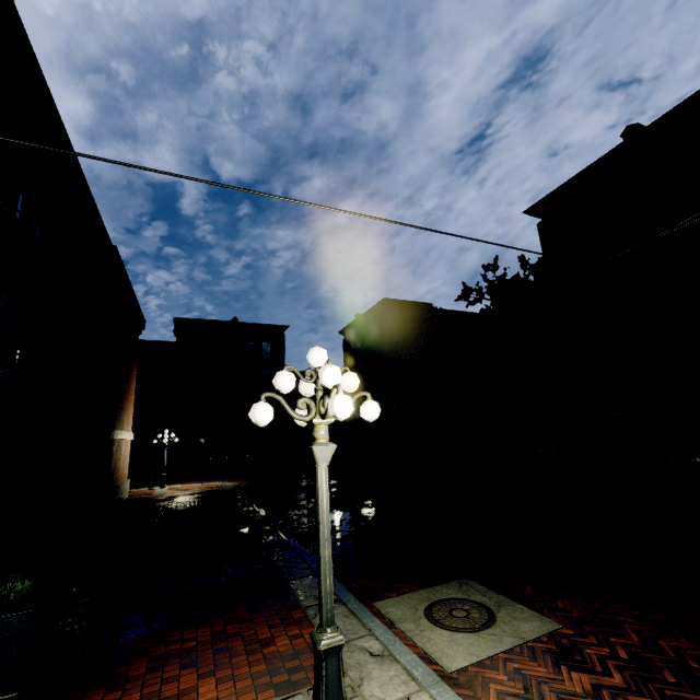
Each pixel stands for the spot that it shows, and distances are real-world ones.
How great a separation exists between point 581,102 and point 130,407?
3999 inches

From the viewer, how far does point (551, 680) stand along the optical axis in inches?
157

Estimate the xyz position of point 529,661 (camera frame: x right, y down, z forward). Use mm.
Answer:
(2225, 3848, 4328)

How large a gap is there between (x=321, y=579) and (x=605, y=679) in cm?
352

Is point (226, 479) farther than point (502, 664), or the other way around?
point (226, 479)

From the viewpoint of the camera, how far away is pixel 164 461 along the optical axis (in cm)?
2289

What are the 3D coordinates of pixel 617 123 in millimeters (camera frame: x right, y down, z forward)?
(55538, -47133, 72688)

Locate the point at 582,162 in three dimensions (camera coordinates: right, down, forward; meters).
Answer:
(52.83, -42.64, 79.56)

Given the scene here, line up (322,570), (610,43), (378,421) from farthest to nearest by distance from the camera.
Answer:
(610,43) → (378,421) → (322,570)

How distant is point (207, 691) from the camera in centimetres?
395

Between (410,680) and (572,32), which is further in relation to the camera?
(572,32)

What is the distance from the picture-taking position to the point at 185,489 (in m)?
21.4

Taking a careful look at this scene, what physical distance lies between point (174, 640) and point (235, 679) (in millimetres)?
1514

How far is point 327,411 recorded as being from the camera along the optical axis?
359 centimetres

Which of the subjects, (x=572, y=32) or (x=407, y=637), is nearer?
(x=407, y=637)

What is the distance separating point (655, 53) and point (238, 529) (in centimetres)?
10131

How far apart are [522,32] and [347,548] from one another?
10956 cm

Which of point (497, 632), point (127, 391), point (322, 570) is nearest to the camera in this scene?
point (322, 570)

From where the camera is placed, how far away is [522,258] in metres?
16.0

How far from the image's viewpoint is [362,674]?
159 inches

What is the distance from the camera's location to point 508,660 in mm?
4371

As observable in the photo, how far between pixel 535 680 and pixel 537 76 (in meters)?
109

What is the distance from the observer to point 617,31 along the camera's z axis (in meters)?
67.7
